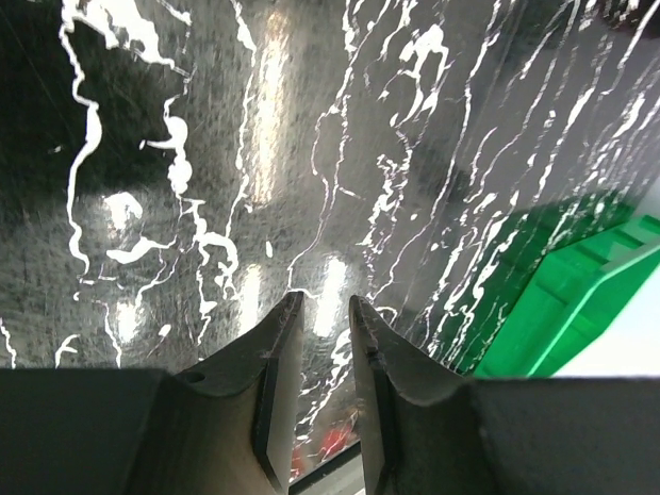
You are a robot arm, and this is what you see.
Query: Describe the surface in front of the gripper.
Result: It is a glossy black surface with white marble-like veins.
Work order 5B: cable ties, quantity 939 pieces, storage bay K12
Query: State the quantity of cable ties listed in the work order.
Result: 939 pieces
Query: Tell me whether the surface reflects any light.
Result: Yes, bright light reflections show on the shiny surface.
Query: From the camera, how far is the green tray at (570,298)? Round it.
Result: About 44 cm
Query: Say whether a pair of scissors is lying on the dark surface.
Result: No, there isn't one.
